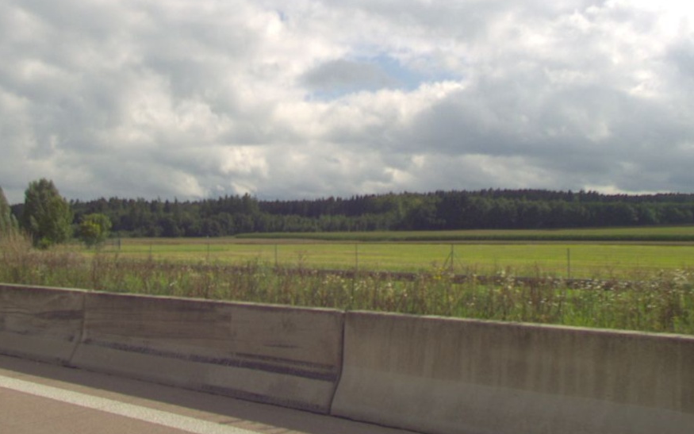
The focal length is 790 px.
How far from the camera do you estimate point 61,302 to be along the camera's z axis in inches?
341

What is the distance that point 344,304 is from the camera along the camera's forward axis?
22.8 feet

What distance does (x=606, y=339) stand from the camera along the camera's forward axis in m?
5.29

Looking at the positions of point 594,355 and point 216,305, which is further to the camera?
point 216,305

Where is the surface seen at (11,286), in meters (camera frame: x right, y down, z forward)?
(-4.16, 0.83, 9.40)

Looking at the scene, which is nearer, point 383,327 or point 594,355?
point 594,355

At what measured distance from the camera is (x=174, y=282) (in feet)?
28.5

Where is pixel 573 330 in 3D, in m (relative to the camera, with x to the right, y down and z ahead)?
(1.47, 0.73, 5.45)

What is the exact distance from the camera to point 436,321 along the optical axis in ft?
19.8

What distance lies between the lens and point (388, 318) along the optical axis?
6245 millimetres

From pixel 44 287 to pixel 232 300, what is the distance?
10.3ft

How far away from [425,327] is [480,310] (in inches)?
18.0

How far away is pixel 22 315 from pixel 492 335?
593 cm

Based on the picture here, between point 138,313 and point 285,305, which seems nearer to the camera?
point 285,305

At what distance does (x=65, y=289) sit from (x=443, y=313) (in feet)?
15.9

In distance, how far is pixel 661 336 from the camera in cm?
510

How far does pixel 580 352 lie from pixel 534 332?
32 cm

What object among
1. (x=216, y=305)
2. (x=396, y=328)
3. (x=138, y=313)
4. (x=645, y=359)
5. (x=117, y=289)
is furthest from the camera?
(x=117, y=289)

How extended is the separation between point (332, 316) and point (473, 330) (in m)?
1.24

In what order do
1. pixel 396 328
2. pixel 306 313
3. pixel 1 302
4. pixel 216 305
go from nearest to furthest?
pixel 396 328
pixel 306 313
pixel 216 305
pixel 1 302

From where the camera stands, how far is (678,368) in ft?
16.4

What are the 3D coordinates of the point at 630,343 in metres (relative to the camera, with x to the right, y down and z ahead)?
(1.74, 0.76, 5.18)

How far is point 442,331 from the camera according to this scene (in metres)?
5.94
